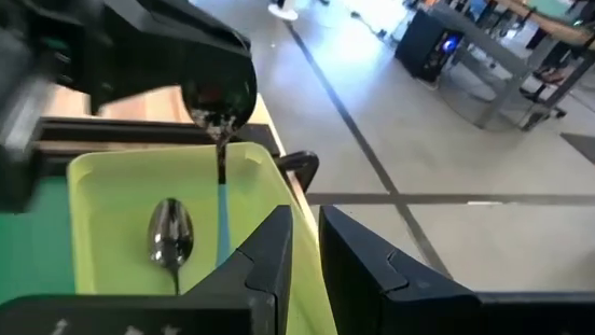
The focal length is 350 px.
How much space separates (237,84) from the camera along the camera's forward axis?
190mm

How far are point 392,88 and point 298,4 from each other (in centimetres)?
152.0

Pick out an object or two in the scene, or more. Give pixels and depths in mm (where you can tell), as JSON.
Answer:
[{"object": "teal handle", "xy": [223, 222]}, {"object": "yellow tray", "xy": [108, 205], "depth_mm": 339}, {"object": "spoon bowl", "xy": [169, 234], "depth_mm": 318}]

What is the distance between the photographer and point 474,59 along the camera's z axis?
3.27m

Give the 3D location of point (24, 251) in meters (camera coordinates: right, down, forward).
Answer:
(-0.236, 0.073, 0.289)

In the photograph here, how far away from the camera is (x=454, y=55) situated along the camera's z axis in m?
3.08

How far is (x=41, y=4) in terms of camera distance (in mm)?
127

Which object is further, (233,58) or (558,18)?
(558,18)

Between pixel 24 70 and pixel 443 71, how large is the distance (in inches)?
140.85

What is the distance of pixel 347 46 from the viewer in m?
3.23

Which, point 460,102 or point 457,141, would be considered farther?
point 460,102

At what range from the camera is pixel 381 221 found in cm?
169.9

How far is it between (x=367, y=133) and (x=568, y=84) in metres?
1.83

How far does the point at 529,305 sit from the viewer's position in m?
0.04

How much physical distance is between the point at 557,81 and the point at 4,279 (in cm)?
367.6

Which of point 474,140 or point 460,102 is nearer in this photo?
point 474,140

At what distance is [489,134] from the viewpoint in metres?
2.79

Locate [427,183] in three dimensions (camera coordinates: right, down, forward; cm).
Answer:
(74.4, 9.2, 205.8)
